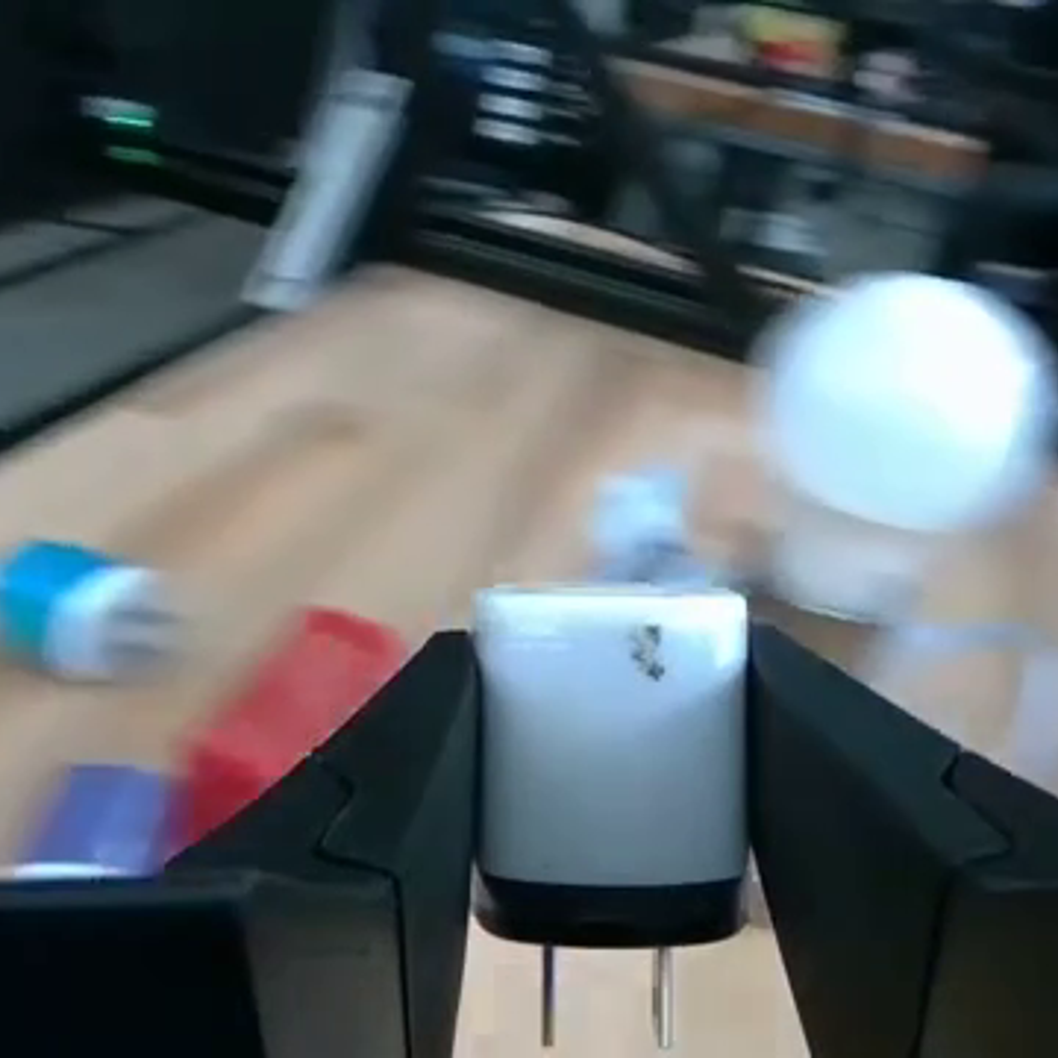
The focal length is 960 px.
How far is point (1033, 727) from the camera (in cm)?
32.4
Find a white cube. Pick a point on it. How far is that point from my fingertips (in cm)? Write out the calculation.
Where the fingertips would meet: at (629, 688), depth ≈ 10.9 cm
White cube: at (615, 730), depth ≈ 9.6 cm
Forward = object depth − fingertip depth = 9.6 − 10.9 = -1.3 cm
Right of the fingertips ≈ -0.3 cm
Down from the fingertips ≈ 0.2 cm
Total distance = √(forward² + right² + down²) = √((-1.3)² + (-0.3)² + 0.2²) = 1.3 cm
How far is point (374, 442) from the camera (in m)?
0.41
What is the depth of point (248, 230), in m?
0.63
